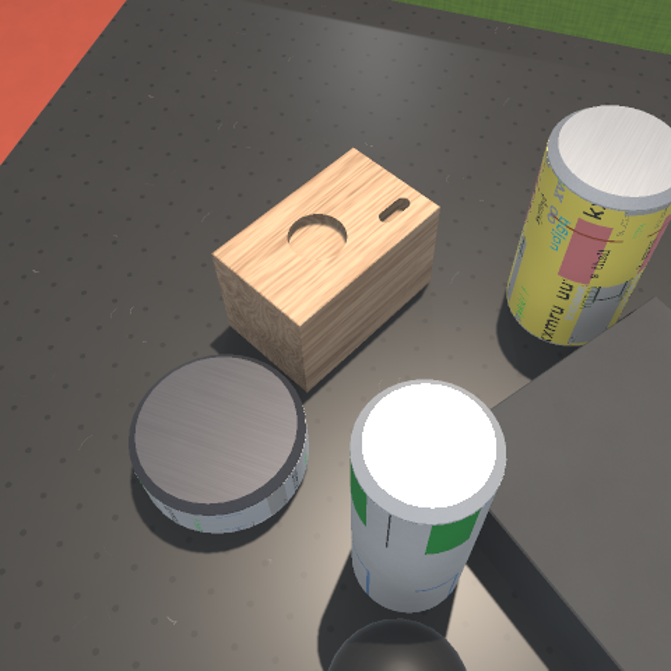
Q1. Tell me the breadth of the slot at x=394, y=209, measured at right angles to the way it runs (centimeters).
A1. 0.8 centimeters

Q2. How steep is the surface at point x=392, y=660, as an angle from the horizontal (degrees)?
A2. 21 degrees

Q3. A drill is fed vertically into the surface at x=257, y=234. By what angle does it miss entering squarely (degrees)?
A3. 0 degrees

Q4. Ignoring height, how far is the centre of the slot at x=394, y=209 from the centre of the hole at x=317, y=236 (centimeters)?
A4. 4.4 centimeters

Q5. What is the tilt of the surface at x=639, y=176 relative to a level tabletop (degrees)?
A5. 0 degrees

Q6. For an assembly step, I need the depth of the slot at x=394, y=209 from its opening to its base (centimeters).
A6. 0.9 centimeters

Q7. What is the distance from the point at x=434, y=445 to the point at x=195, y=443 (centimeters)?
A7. 14.9 centimeters

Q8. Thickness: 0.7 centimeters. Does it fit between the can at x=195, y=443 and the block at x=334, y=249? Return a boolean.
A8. true

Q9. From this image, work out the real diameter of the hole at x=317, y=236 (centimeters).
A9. 3.0 centimeters

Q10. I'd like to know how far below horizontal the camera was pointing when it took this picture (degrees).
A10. 58 degrees

